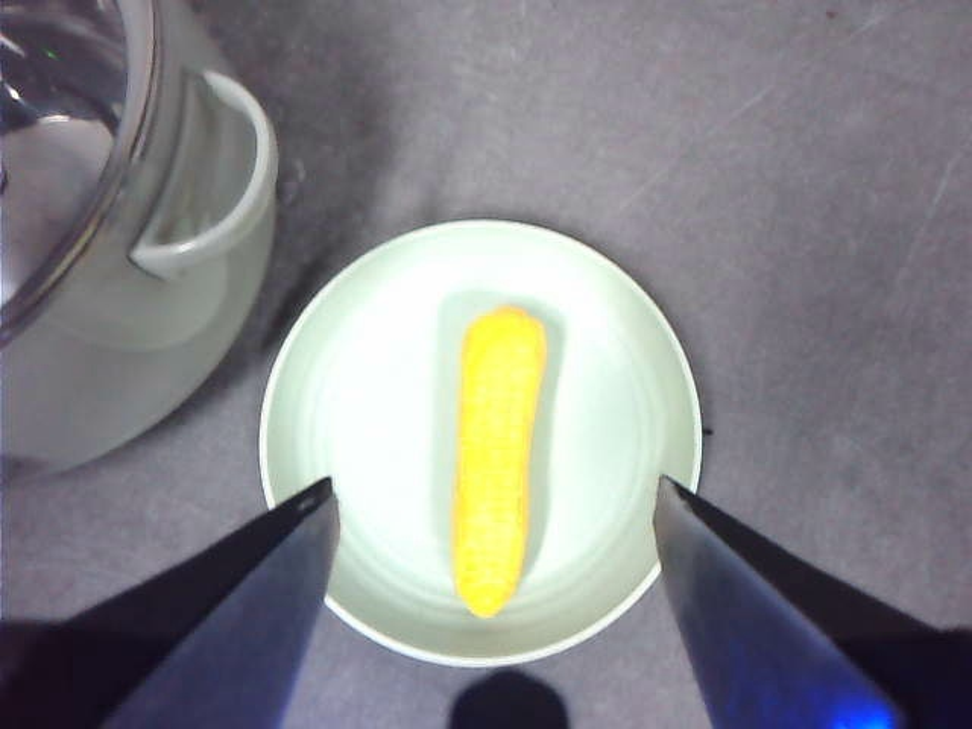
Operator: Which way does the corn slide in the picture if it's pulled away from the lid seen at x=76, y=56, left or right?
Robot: Right
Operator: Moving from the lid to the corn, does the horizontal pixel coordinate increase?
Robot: Yes
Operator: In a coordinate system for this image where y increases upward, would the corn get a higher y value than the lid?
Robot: No
